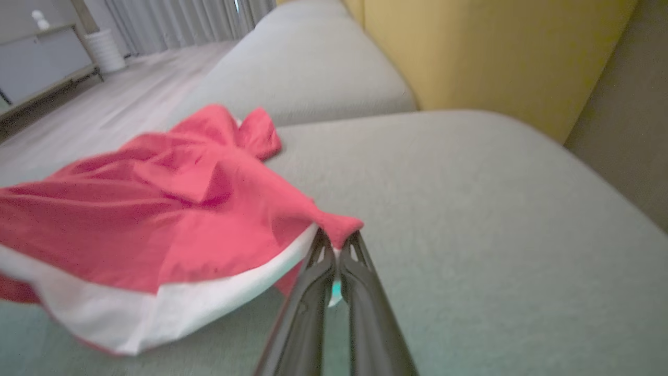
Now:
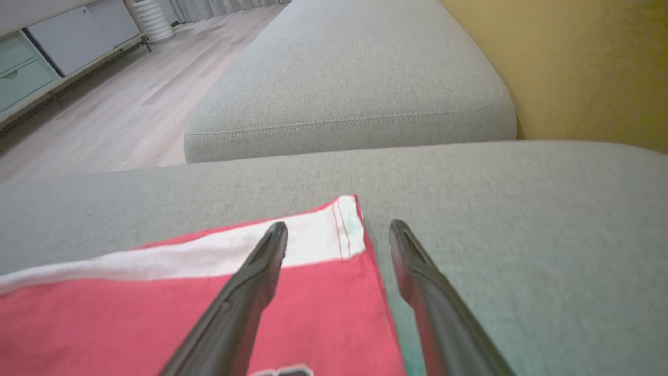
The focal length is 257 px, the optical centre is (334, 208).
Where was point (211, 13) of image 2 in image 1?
[164, 47]
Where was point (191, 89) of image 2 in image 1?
[151, 113]
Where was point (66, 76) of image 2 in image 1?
[13, 104]
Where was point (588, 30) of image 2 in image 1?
[444, 45]
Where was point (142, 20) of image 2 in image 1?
[95, 51]
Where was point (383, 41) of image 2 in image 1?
[322, 61]
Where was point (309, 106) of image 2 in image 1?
[269, 103]
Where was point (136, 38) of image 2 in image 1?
[88, 68]
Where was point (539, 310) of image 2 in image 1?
[396, 165]
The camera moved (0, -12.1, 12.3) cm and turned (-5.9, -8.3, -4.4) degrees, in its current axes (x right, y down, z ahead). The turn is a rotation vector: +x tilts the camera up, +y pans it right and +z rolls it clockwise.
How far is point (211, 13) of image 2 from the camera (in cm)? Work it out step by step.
Match in image 1: (164, 47)
Lens distortion: small
Corrected for the turn = (164, 47) rotated by (5.9, 8.3, 4.4) degrees = (216, 11)
Disparity in x = 216 - 211 = 5 px, too small to triangulate
Depth ≈ 297.6 cm
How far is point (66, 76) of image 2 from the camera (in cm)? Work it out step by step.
Match in image 1: (13, 104)
Lens distortion: too large to triangulate
Depth ≈ 166.8 cm
